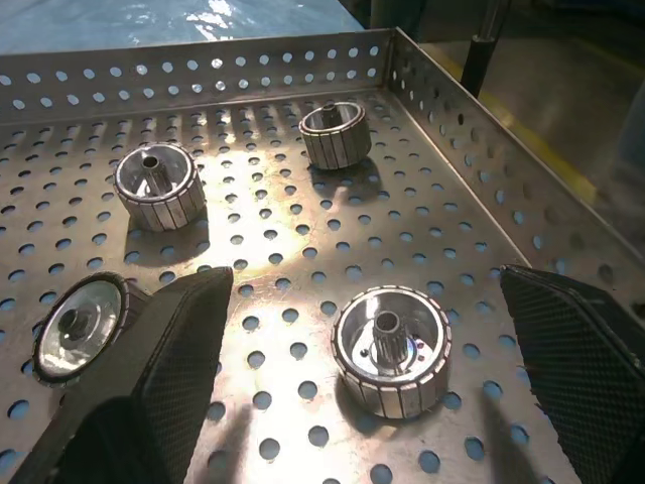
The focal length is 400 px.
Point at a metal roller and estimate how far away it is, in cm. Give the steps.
Position in the image: (390, 337)
Endpoints: (391, 285), (391, 417)
Span in the image = 417 - 285 = 132 px
Actual span ~ 4.4 cm
Depth = focal length * actual span / span in the image = 400 * 4.4 / 132 = 13.3 cm
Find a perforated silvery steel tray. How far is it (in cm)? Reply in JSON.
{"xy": [448, 202], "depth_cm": 19.7}
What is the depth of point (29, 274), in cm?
16.1
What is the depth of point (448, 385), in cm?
13.0
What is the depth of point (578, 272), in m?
0.150
